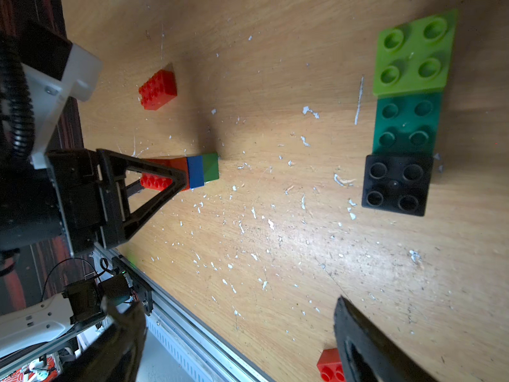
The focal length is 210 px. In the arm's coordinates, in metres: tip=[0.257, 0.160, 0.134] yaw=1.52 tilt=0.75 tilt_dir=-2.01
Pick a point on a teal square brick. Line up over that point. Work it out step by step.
Teal square brick: at (405, 122)
Spot straight below the gripper: (330, 227)
Gap right in the image ~ 0.043 m
Gap up in the image ~ 0.081 m
Image right, in the arm's axes = (cos(yaw), sin(yaw)) = (cos(1.52), sin(1.52)) = (0.051, 0.999)
Image up, in the arm's axes = (-sin(yaw), cos(yaw)) = (-0.999, 0.051)
Move = gap right * image right + gap up * image up = 0.043 * (0.051, 0.999) + 0.081 * (-0.999, 0.051) = (-0.079, 0.047) m
Goal = tip + move = (0.257, 0.160) + (-0.079, 0.047) = (0.178, 0.207) m
Distance to move = sqrt((-0.079)**2 + 0.047**2) = 0.092 m
Lined up before the move (within 0.02 m)? 0.092 >= 0.02, so no
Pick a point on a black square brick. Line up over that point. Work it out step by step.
Black square brick: at (397, 185)
Spot straight below the gripper: (330, 227)
Gap right in the image ~ 0.045 m
Gap up in the image ~ 0.047 m
Image right, in the arm's axes = (cos(yaw), sin(yaw)) = (cos(1.52), sin(1.52)) = (0.051, 0.999)
Image up, in the arm's axes = (-sin(yaw), cos(yaw)) = (-0.999, 0.051)
Move = gap right * image right + gap up * image up = 0.045 * (0.051, 0.999) + 0.047 * (-0.999, 0.051) = (-0.045, 0.047) m
Goal = tip + move = (0.257, 0.160) + (-0.045, 0.047) = (0.212, 0.207) m
Distance to move = sqrt((-0.045)**2 + 0.047**2) = 0.065 m
Lined up before the move (within 0.02 m)? 0.065 >= 0.02, so no
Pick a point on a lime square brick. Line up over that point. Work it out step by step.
Lime square brick: at (415, 53)
Spot straight below the gripper: (330, 227)
Gap right in the image ~ 0.044 m
Gap up in the image ~ 0.111 m
Image right, in the arm's axes = (cos(yaw), sin(yaw)) = (cos(1.52), sin(1.52)) = (0.051, 0.999)
Image up, in the arm's axes = (-sin(yaw), cos(yaw)) = (-0.999, 0.051)
Move = gap right * image right + gap up * image up = 0.044 * (0.051, 0.999) + 0.111 * (-0.999, 0.051) = (-0.109, 0.050) m
Goal = tip + move = (0.257, 0.160) + (-0.109, 0.050) = (0.148, 0.210) m
Distance to move = sqrt((-0.109)**2 + 0.050**2) = 0.120 m
Lined up before the move (within 0.02 m)? 0.120 >= 0.02, so no
